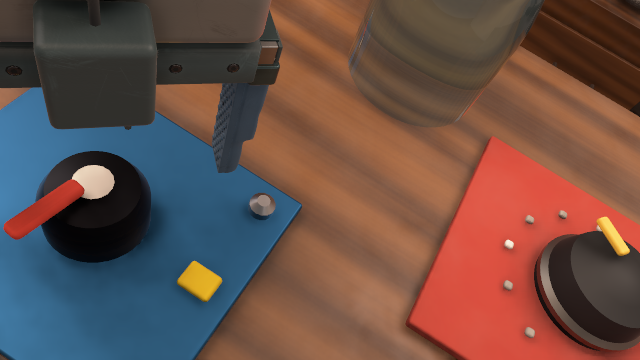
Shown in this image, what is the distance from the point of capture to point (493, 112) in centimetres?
44.4

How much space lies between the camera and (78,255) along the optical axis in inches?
10.71

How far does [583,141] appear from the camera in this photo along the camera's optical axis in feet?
1.494

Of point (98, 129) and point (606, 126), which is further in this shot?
point (606, 126)

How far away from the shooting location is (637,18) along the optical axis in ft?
4.536

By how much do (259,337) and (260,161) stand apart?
11.7 cm

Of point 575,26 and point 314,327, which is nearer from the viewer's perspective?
point 314,327

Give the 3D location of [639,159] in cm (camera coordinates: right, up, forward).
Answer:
(27.9, 1.8, 46.3)

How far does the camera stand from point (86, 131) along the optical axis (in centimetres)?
32.1

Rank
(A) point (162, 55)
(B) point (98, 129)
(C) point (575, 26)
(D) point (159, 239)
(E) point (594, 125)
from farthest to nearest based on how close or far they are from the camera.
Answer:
(C) point (575, 26), (E) point (594, 125), (B) point (98, 129), (D) point (159, 239), (A) point (162, 55)

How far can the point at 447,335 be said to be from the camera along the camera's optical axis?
0.313 meters

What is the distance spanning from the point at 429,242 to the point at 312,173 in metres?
0.091

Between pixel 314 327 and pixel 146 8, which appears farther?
pixel 314 327

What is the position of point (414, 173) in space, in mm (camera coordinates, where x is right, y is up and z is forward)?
(68, 5, 384)

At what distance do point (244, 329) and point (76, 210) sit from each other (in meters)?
0.107

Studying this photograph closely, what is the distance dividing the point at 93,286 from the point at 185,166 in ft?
0.292

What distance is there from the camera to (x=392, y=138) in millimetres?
397

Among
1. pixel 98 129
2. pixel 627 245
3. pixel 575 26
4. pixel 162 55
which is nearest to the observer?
pixel 162 55

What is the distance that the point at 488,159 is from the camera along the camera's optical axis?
0.401 m

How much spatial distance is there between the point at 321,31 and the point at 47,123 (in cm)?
22.3

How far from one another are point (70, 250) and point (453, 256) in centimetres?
22.7

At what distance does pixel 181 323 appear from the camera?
27.5cm

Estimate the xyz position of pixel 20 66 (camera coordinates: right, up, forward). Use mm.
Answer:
(-95, 36, 169)
